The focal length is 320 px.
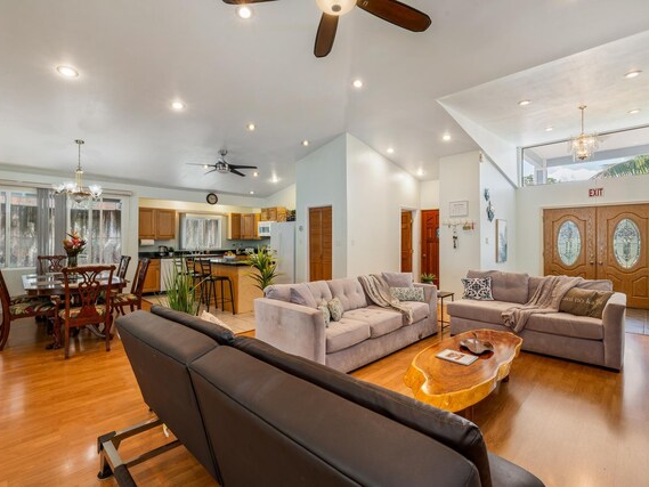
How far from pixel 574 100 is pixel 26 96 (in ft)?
24.0

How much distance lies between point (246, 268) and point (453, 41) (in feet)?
14.5

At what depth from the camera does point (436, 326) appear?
442 centimetres

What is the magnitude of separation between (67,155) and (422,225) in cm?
722

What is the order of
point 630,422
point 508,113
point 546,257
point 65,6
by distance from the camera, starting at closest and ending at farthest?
point 630,422, point 65,6, point 508,113, point 546,257

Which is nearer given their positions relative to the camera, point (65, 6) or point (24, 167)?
point (65, 6)

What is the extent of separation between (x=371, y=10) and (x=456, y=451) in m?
2.72

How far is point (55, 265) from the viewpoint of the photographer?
17.8ft

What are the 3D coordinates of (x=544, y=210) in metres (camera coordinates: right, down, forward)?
(4.74, -0.71, 6.85)

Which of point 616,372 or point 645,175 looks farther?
point 645,175

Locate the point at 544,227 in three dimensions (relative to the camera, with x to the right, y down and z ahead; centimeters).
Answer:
(475, -34, 686)

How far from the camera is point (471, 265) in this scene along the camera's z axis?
5.97 meters

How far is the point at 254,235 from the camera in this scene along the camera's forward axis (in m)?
9.35

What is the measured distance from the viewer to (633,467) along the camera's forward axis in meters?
1.82

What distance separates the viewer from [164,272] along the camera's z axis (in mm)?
7671

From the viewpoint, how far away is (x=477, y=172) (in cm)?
584

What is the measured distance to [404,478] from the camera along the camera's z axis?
1.95ft

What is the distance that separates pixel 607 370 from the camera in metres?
3.16

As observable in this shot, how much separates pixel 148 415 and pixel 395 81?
4.35m

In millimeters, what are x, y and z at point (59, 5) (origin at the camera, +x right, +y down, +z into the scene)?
(-2185, -1972, 2746)

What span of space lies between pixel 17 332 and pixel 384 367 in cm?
506

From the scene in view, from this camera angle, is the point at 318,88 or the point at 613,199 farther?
the point at 613,199

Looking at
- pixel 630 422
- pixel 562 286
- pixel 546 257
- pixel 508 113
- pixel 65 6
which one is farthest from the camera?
pixel 546 257
